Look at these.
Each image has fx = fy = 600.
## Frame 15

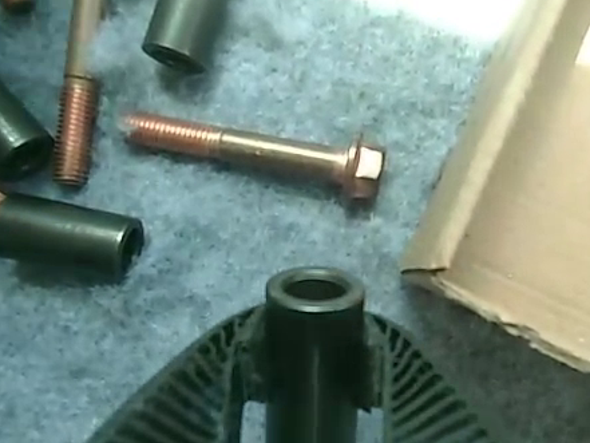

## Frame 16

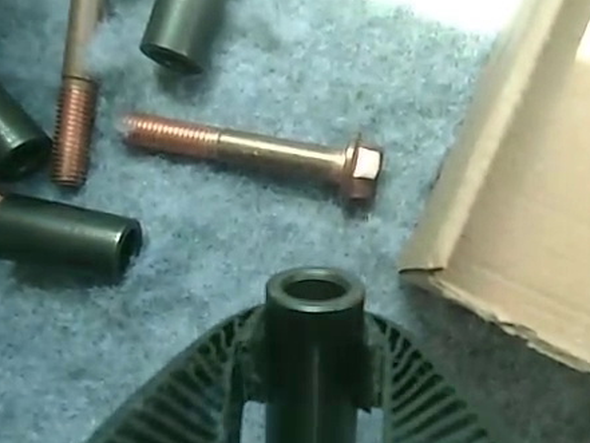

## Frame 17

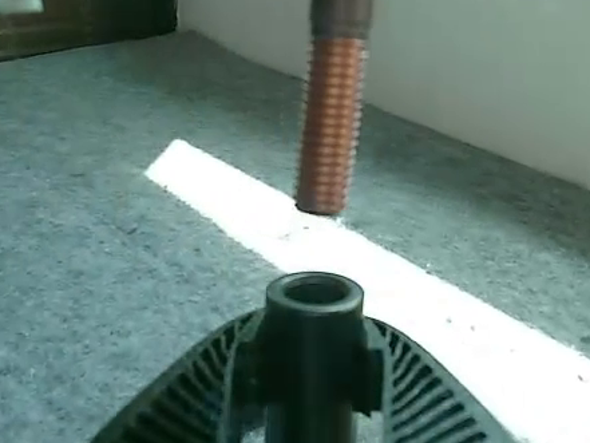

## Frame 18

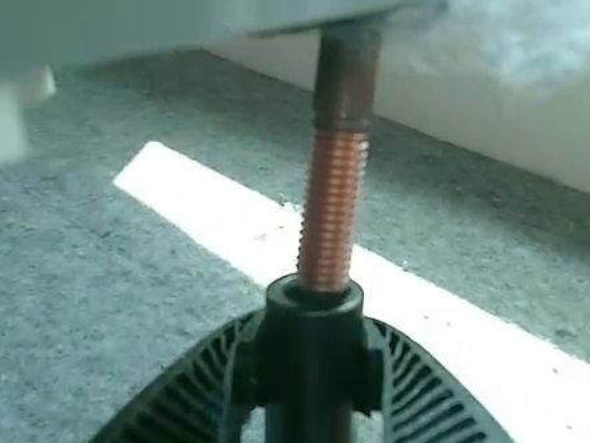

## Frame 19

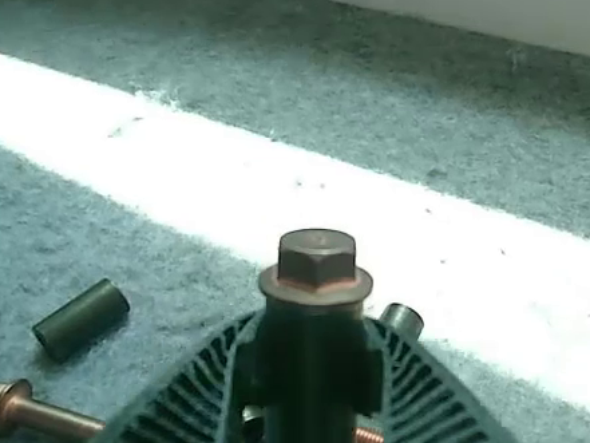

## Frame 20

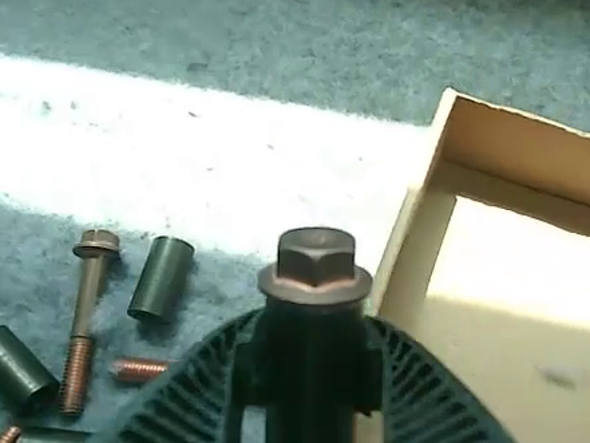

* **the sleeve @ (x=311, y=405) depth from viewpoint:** 106 millimeters.
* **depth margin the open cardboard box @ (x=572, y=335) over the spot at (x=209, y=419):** 158 millimeters.
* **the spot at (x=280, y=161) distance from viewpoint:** 295 millimeters.
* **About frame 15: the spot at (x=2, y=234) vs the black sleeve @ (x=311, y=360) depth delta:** 58 millimeters.
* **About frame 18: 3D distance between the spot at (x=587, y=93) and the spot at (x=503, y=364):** 242 millimeters.
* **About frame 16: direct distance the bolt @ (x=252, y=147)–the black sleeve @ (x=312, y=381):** 81 millimeters.
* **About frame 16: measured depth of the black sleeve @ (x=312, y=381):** 106 millimeters.
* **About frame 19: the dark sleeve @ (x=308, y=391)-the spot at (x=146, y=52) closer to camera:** The dark sleeve @ (x=308, y=391).
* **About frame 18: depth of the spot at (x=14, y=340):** 306 millimeters.
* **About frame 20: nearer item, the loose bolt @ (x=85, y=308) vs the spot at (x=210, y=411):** The spot at (x=210, y=411).
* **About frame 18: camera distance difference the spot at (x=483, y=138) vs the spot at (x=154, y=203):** 89 millimeters.
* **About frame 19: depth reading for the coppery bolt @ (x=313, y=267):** 101 millimeters.
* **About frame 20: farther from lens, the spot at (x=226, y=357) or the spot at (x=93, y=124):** The spot at (x=93, y=124).
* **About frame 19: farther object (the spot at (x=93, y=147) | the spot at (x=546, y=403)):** The spot at (x=93, y=147).
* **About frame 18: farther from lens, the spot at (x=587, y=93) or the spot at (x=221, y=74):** The spot at (x=221, y=74).
